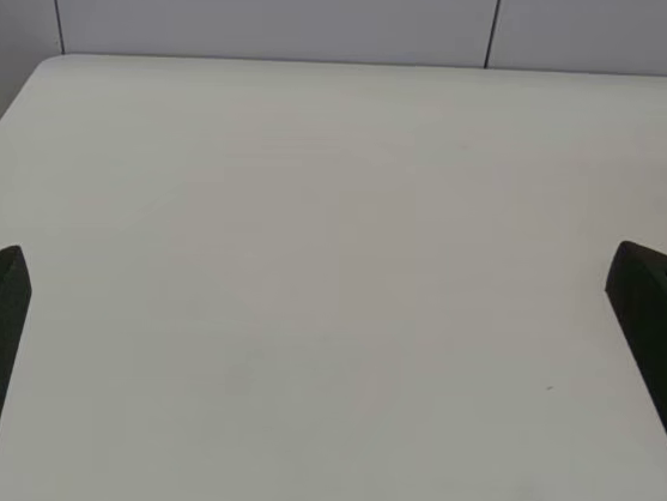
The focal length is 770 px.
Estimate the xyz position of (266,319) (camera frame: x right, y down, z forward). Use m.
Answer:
(-0.038, 0.039, 0.432)

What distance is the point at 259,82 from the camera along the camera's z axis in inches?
26.48

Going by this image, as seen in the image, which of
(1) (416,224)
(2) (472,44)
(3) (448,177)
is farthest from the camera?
(2) (472,44)

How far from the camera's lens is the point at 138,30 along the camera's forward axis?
68.0cm

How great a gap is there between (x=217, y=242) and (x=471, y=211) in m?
0.18

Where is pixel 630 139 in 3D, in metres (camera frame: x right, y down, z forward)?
(0.238, -0.088, 0.649)

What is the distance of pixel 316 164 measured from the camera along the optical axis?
57.0 cm

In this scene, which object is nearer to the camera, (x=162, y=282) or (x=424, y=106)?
(x=162, y=282)

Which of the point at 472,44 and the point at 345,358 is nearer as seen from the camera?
the point at 345,358

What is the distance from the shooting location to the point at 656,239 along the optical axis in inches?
21.07

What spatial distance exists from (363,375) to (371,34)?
0.39m

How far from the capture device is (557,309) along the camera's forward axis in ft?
1.53

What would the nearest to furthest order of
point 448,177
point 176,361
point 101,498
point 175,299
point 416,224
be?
1. point 101,498
2. point 176,361
3. point 175,299
4. point 416,224
5. point 448,177

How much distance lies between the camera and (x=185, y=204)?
0.52 meters

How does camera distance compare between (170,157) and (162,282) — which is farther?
(170,157)

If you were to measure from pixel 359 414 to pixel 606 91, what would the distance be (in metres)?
0.46

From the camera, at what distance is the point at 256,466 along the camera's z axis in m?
0.35

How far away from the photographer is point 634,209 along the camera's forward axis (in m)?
0.56

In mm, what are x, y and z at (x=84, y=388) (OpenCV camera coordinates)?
(-126, 70, 377)

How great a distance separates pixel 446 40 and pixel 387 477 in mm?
466

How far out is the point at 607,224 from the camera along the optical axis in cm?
54.3

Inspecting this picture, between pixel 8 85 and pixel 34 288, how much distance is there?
341mm

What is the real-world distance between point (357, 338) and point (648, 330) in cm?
31.6
